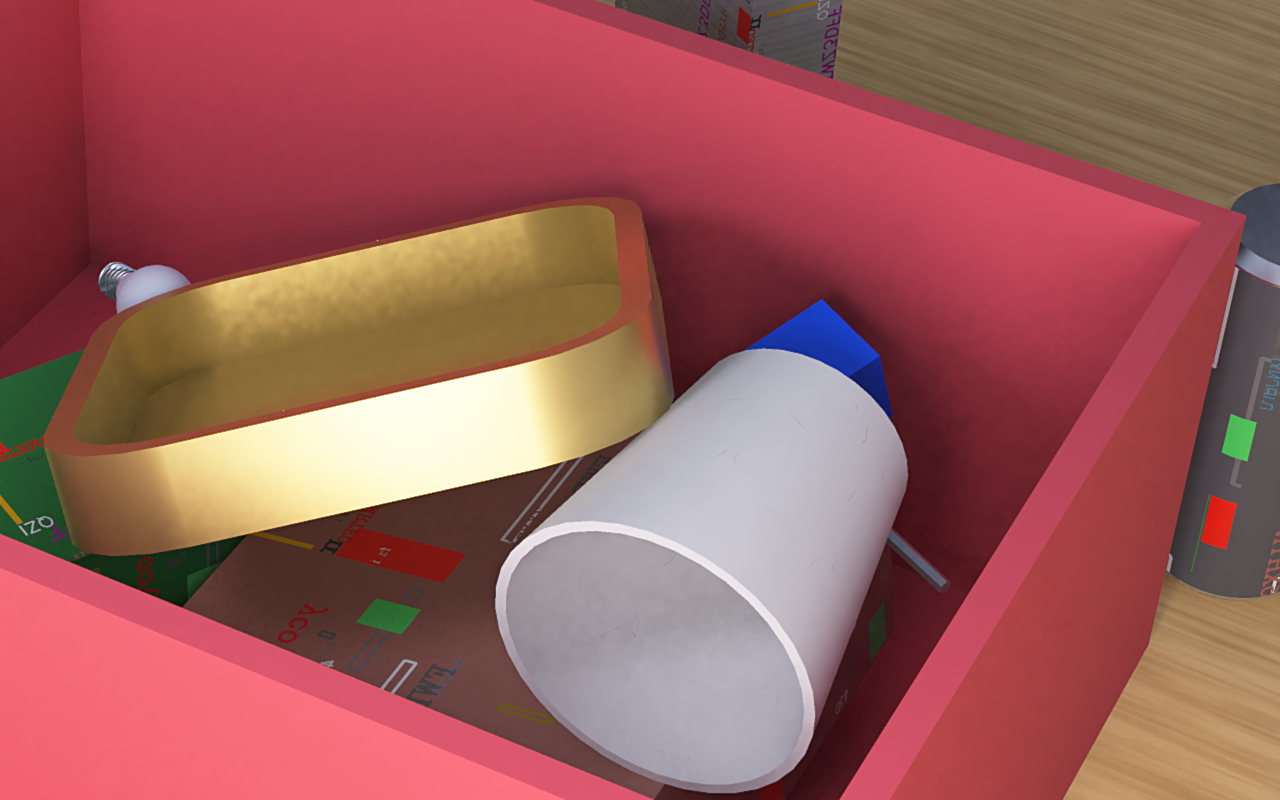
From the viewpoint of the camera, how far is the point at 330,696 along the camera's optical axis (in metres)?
0.80

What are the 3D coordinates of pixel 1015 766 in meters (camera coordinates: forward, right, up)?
(0.927, 0.102, -0.100)

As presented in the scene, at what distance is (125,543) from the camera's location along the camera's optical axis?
87.9cm

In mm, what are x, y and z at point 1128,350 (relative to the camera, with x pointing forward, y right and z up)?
(919, 132, 13)

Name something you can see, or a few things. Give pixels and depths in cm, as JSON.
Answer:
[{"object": "tray", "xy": [356, 348], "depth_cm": 101.7}]

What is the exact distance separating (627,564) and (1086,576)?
0.414 feet

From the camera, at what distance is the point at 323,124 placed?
3.606 ft

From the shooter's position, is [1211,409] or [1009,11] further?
[1009,11]

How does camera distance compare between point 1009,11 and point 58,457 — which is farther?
point 1009,11

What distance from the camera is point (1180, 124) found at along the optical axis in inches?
51.33

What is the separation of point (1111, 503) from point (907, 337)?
13.1cm

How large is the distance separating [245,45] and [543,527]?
30.2 cm

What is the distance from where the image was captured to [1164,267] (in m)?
0.98

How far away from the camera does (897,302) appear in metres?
1.03

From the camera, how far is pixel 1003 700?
0.88 meters

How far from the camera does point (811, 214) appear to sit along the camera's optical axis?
102.9 centimetres

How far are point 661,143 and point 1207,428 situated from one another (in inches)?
7.55

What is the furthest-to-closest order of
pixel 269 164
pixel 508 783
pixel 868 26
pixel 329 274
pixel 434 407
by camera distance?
pixel 868 26 → pixel 269 164 → pixel 329 274 → pixel 434 407 → pixel 508 783
